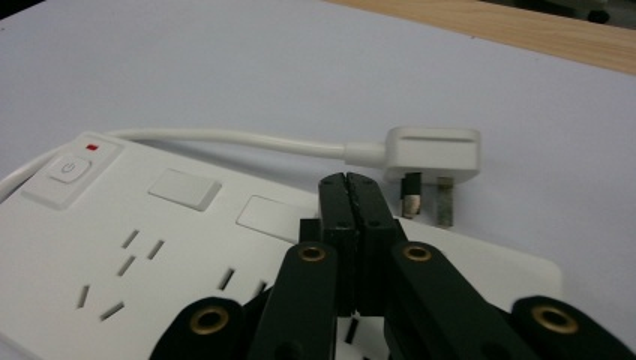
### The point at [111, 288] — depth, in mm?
111

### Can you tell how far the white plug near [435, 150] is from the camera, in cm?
12.2

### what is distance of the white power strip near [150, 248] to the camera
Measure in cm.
11.9

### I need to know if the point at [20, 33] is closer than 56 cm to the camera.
Yes.

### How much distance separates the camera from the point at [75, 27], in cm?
30.1

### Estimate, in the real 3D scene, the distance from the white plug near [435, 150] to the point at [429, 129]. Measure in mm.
8

